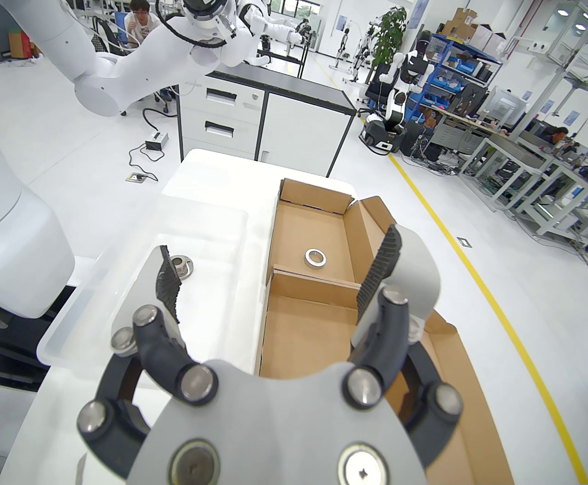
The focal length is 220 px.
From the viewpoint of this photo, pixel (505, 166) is 357.2 centimetres away.
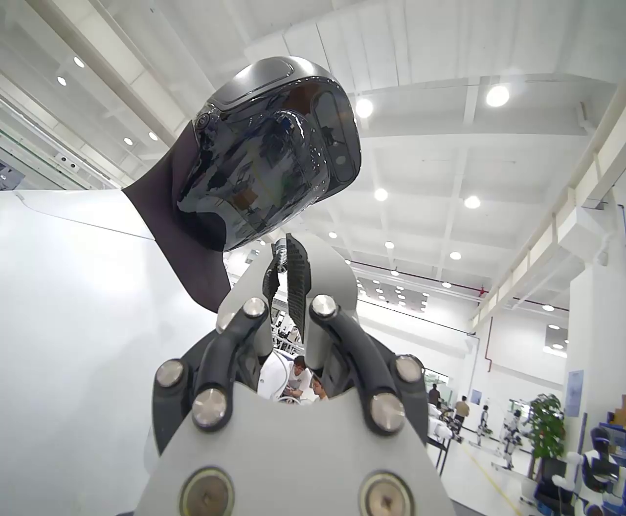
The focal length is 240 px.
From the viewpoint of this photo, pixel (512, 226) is 427.8 centimetres away.
